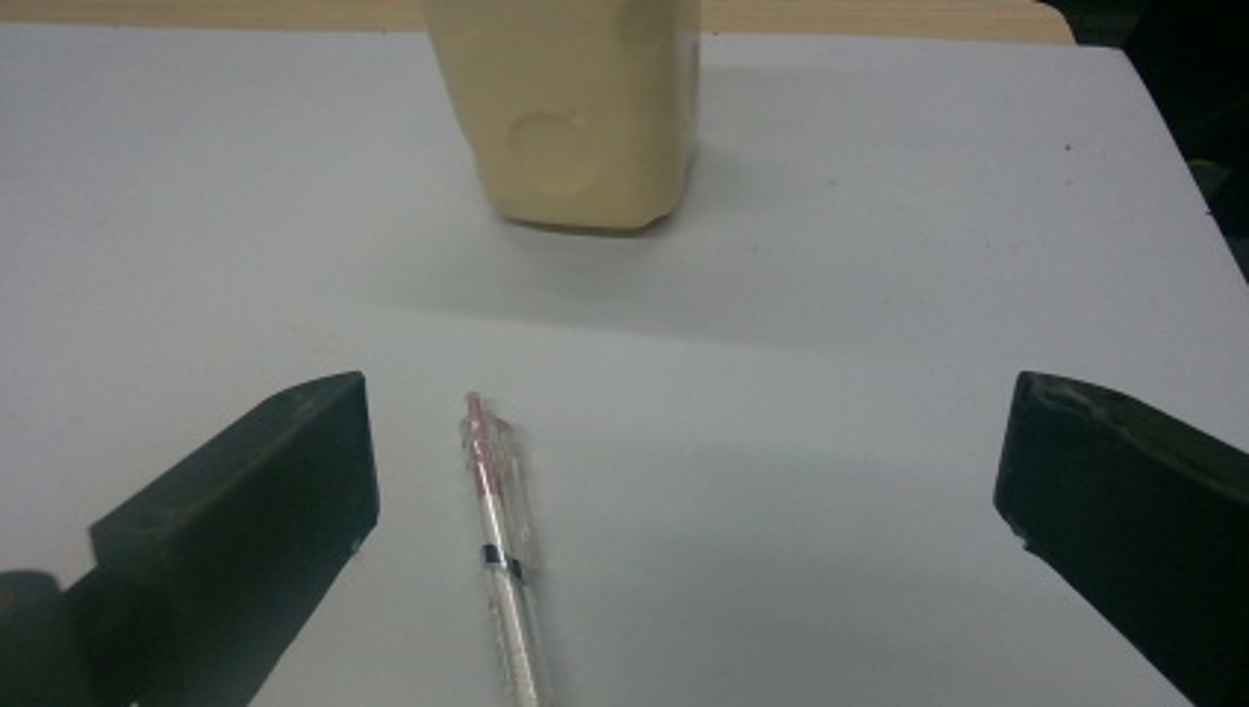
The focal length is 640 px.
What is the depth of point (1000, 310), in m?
0.223
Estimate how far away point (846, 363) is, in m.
0.214
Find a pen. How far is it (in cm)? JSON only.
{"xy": [493, 461], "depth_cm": 20.0}
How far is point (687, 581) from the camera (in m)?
0.175
